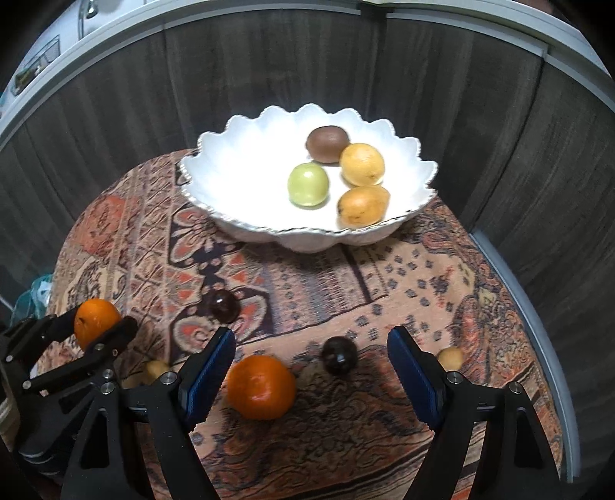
Nearer to camera: the surface at (x=423, y=332), or the surface at (x=458, y=137)? Answer in a sentence.
Between the surface at (x=423, y=332) and the surface at (x=458, y=137), the one that comes first in depth is the surface at (x=423, y=332).
From this vantage point, how far off is the surface at (x=303, y=372)? Answer in a sentence.
The estimated depth of the surface at (x=303, y=372) from the camera is 16.5 cm.
distance the surface at (x=227, y=206) and the surface at (x=398, y=260)
Answer in a sentence.
From the surface at (x=227, y=206) to the surface at (x=398, y=260) it is 18.8 cm.
I need to know which of the surface at (x=280, y=333) and the surface at (x=398, y=260) is farther from the camera. Answer in a sentence.
Seen from the camera, of the surface at (x=280, y=333) and the surface at (x=398, y=260) the further one is the surface at (x=398, y=260).
